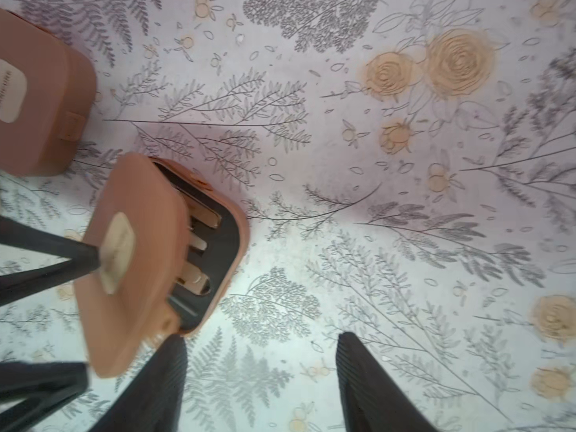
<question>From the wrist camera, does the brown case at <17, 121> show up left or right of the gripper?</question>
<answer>left</answer>
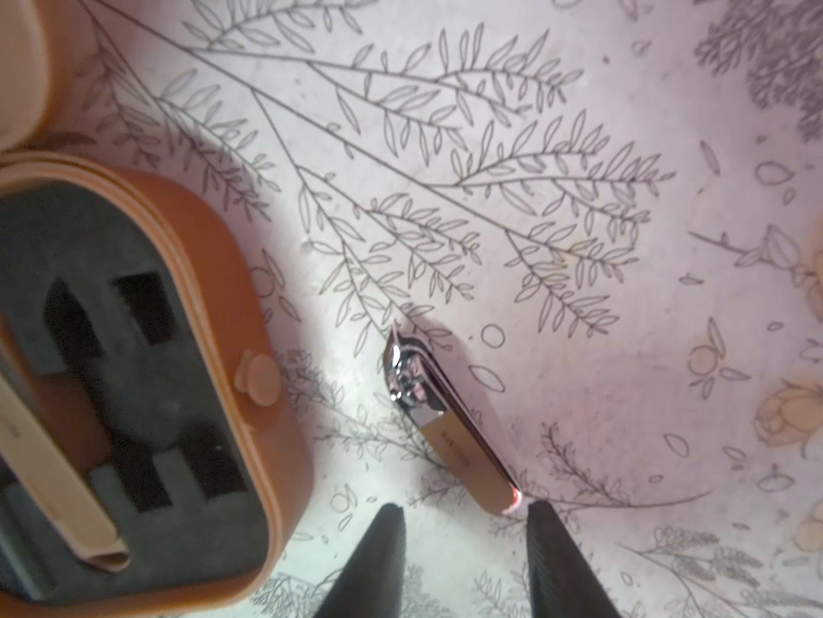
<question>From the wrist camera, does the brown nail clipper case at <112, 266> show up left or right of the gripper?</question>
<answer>left</answer>
